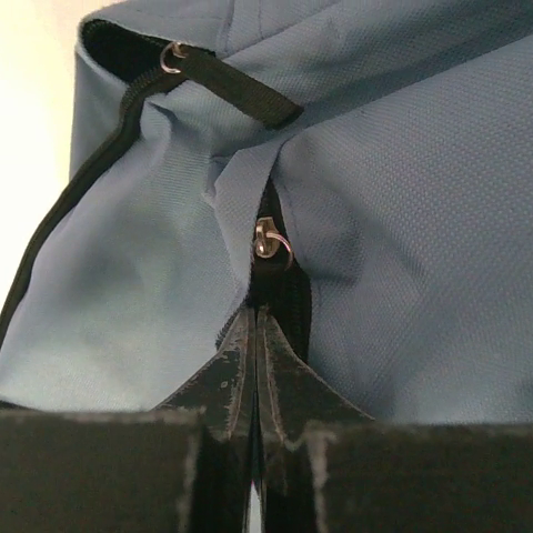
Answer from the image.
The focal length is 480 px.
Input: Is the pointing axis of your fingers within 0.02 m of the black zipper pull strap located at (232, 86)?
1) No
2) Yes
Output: 1
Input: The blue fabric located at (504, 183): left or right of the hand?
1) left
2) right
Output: 2
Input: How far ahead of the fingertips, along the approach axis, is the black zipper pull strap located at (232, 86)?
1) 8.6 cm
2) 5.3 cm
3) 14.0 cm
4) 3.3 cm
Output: 2
